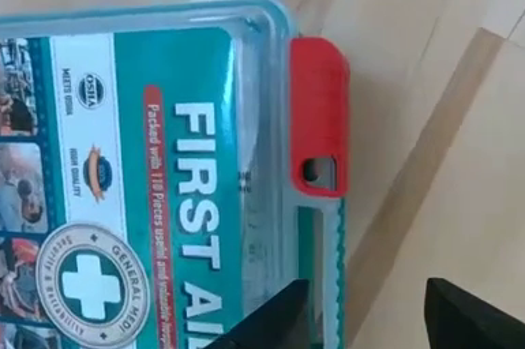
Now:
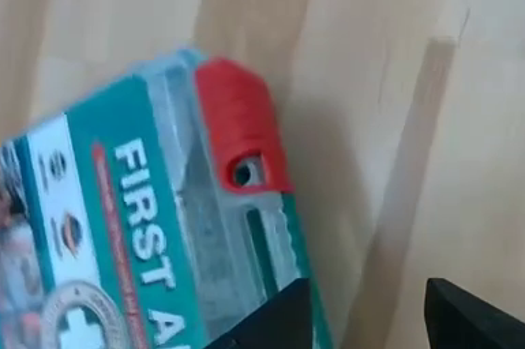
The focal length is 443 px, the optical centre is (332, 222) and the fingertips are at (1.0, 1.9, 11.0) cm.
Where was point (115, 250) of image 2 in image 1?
[153, 210]
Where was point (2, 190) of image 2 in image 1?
[0, 90]
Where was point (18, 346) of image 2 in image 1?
[3, 270]
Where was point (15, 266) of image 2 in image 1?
[10, 182]
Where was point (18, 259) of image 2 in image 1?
[15, 177]
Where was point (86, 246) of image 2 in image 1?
[115, 193]
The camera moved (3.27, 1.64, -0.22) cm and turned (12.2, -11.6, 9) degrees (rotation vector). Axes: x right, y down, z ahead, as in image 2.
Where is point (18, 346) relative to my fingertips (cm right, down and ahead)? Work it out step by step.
Same point in image 1: (3, 270)
Lens distortion: small
Corrected for the turn = (3, 270) rotated by (-12.2, 11.6, -9) degrees = (129, 400)
Shift in x = 129 - 18 = 111 px
Pixels from centre = 129 - 332 = -203 px
Depth = (focal length × move right - pixels from centre × move ahead) / shift = (443 × 3.27 - (-203) × (-0.22)) / 111 = (1448.61 - 44.66) / 111 = 1403.95 / 111 = 12.6 cm
Right of the camera = (x - centre x) × depth / focal length = (18 - 332) × 12.6 / 443 = -8.9 cm
Down from the camera = (y - centre y) × depth / focal length = (346 - 222) × 12.6 / 443 = 3.5 cm
From the fingertips = (right, down, depth) - fingertips = (-8.9, 3.5, 12.6) - (1.0, 1.9, 11.0) = (-9.9, 1.6, 1.6) cm
Would the fingertips close on that exact spot? no
